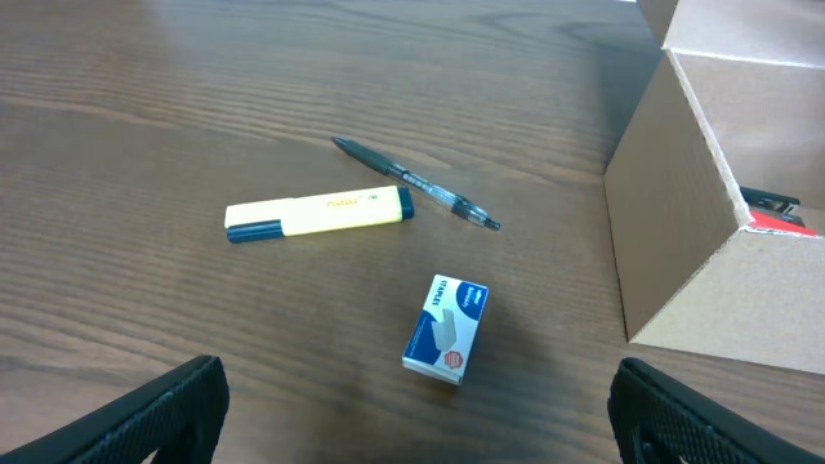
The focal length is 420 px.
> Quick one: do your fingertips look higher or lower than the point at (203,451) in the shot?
The fingertips are higher in the shot.
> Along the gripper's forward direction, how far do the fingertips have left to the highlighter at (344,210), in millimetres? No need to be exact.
Roughly 173 millimeters ahead of the tips.
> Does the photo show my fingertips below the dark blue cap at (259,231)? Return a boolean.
True.
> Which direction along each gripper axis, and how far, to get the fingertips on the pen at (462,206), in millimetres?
It's 31 millimeters right, 35 millimeters down and 187 millimeters forward.
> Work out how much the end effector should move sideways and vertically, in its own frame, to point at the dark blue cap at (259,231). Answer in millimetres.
You'd move 95 millimeters left and 40 millimeters down.
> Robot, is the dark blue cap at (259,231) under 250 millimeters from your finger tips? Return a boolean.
true
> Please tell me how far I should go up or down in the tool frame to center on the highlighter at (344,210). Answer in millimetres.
Move the gripper 32 millimeters down.
